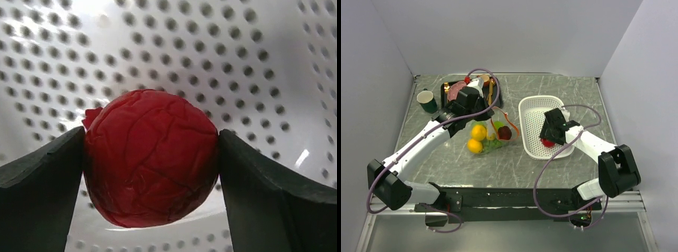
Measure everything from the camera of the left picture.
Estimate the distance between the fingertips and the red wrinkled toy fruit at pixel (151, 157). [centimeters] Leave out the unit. 3.0
